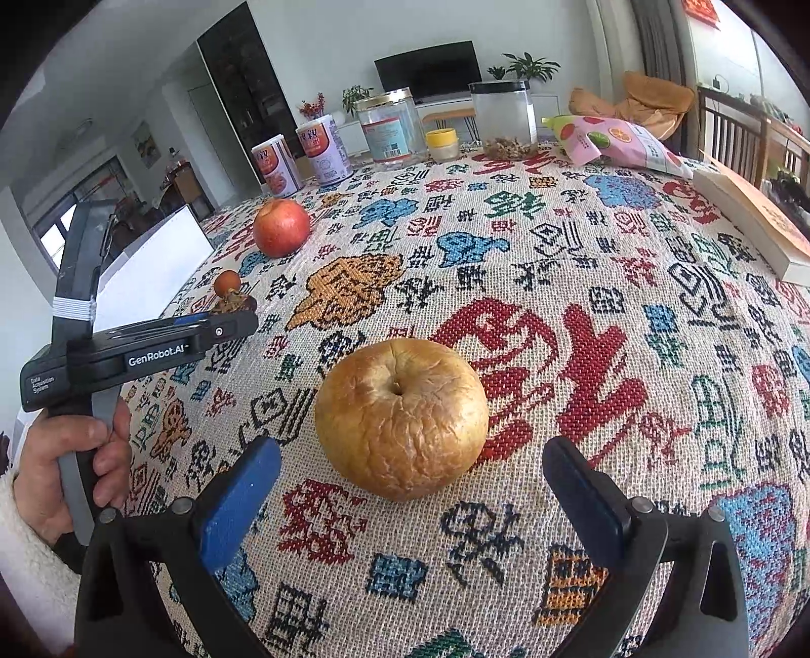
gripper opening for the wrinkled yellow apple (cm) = 6.1
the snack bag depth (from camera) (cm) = 26.2
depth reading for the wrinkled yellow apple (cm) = 9.7
